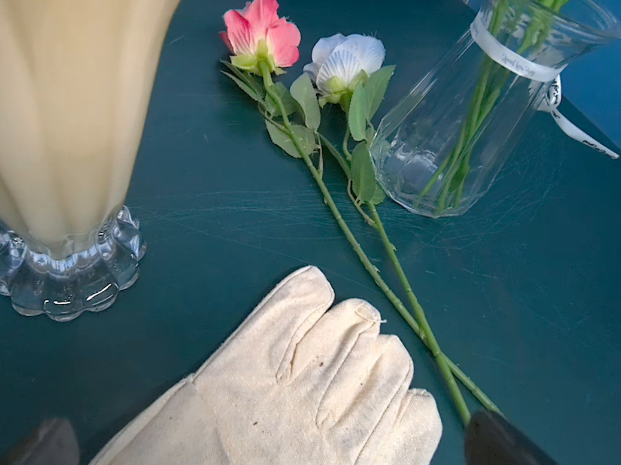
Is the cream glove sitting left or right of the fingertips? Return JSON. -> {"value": "right"}
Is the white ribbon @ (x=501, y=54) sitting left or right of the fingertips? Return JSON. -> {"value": "right"}
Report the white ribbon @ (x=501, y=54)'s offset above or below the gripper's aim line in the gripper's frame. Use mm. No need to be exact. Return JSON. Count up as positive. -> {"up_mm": 41}
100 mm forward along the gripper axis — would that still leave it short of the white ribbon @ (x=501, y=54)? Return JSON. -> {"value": true}
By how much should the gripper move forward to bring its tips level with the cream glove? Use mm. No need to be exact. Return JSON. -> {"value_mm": 84}
